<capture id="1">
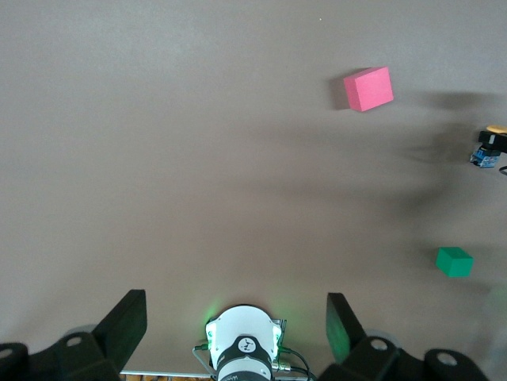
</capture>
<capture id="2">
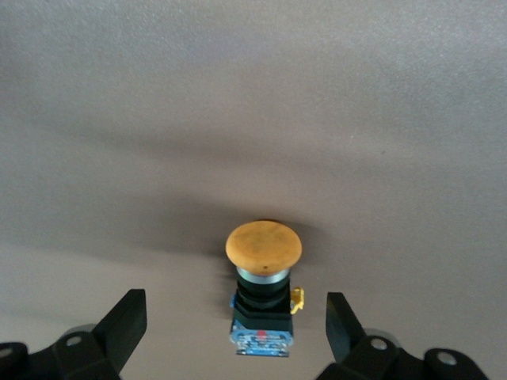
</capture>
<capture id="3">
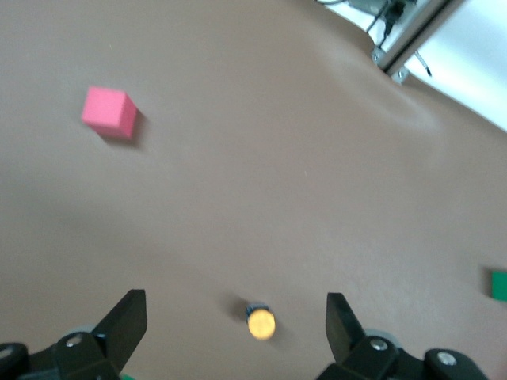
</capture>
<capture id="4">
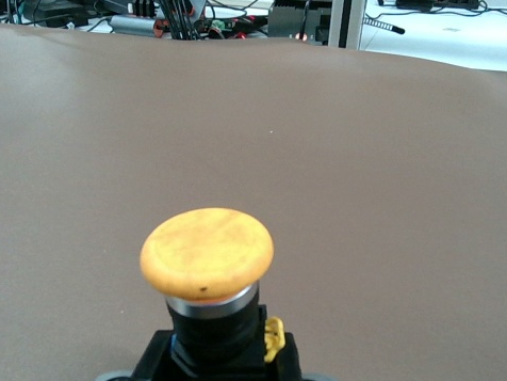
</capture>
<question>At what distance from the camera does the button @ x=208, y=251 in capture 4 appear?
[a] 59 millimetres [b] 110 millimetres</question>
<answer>[b] 110 millimetres</answer>
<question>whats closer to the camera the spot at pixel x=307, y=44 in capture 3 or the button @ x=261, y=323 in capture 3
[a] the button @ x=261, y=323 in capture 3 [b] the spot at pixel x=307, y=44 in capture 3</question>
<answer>[a] the button @ x=261, y=323 in capture 3</answer>
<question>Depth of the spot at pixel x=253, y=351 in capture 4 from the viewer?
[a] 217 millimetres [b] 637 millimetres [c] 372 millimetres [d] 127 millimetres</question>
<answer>[d] 127 millimetres</answer>
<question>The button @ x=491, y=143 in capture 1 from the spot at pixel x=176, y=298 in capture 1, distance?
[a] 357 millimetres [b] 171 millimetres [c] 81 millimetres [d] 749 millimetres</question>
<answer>[d] 749 millimetres</answer>
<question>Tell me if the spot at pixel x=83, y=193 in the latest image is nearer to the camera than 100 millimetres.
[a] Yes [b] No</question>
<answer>[b] No</answer>
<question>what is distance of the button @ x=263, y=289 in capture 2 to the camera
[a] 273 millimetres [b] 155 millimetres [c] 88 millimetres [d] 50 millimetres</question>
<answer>[b] 155 millimetres</answer>
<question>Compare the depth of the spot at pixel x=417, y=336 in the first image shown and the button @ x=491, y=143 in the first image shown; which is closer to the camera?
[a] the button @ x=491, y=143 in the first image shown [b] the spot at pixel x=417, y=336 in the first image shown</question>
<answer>[a] the button @ x=491, y=143 in the first image shown</answer>
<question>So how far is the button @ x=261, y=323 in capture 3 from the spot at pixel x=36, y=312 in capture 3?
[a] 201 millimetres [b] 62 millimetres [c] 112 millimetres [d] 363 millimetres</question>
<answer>[d] 363 millimetres</answer>
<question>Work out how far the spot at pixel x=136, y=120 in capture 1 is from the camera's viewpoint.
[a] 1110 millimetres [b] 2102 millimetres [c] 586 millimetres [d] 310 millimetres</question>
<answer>[c] 586 millimetres</answer>
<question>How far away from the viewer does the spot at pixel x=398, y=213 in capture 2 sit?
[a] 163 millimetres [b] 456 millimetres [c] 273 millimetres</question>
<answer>[a] 163 millimetres</answer>
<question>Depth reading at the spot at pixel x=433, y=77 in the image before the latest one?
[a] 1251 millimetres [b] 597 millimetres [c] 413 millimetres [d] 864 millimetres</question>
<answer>[b] 597 millimetres</answer>
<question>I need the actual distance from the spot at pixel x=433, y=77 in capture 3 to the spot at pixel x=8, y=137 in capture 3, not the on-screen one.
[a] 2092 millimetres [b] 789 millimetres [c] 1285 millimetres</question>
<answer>[b] 789 millimetres</answer>
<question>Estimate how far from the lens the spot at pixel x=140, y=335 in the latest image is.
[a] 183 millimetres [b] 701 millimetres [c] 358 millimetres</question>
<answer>[a] 183 millimetres</answer>
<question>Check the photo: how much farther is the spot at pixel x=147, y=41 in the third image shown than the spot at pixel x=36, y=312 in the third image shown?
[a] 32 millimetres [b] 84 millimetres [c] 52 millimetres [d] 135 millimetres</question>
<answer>[b] 84 millimetres</answer>
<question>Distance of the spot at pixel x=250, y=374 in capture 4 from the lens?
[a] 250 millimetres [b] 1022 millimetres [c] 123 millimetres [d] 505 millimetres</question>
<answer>[c] 123 millimetres</answer>
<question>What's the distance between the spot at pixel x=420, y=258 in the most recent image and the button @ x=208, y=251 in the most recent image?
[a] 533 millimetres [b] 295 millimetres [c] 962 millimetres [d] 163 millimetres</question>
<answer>[d] 163 millimetres</answer>
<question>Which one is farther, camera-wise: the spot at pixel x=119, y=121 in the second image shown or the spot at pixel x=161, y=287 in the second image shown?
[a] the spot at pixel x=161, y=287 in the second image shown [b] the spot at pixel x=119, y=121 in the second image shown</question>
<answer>[a] the spot at pixel x=161, y=287 in the second image shown</answer>
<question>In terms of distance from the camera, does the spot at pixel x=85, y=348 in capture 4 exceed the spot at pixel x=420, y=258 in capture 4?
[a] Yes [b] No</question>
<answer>[b] No</answer>
